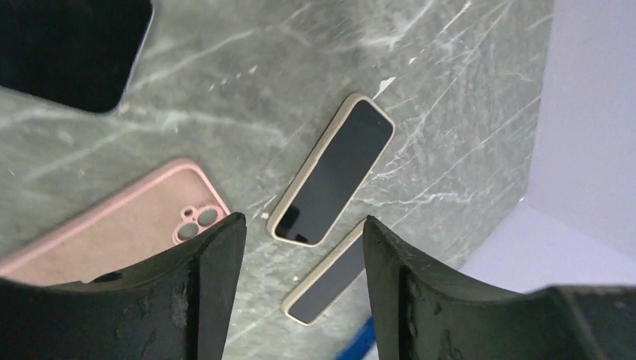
how far forward must the claw go to be level with the cream phone case at pixel x=354, y=97
Measure in inches. Use a full sentence.
The forward offset of the cream phone case at pixel x=354, y=97 from the gripper's fingertips along the approach axis is 6 in.
With respect to the gripper, is the cream phone case at pixel x=354, y=97 located on the left or on the right? Use a full sentence.
From the hand's current position, the cream phone case at pixel x=354, y=97 is to the right.
